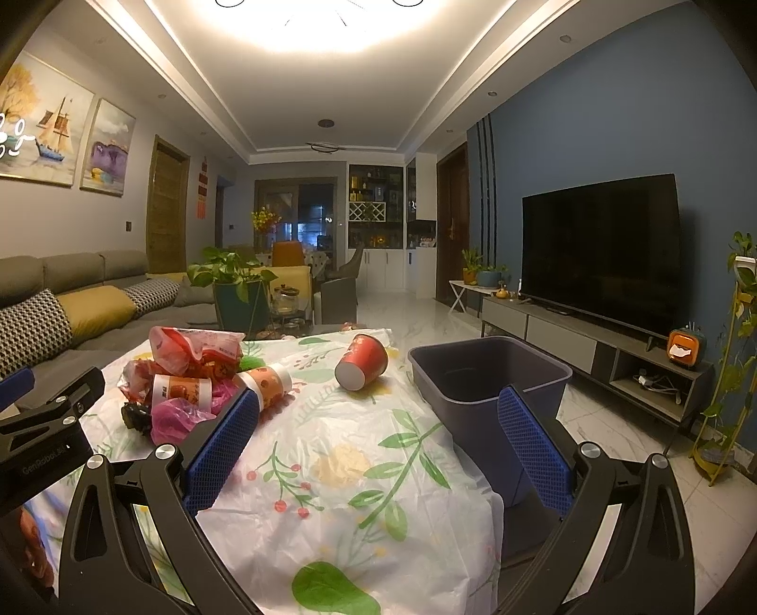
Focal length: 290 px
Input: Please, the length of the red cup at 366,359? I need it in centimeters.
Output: I'd guess 9.6 cm.
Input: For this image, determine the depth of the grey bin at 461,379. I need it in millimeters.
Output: 561 mm.
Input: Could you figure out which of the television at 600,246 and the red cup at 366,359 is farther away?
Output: The television is farther.
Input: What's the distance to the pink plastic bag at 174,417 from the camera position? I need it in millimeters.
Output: Somewhere near 259 mm.
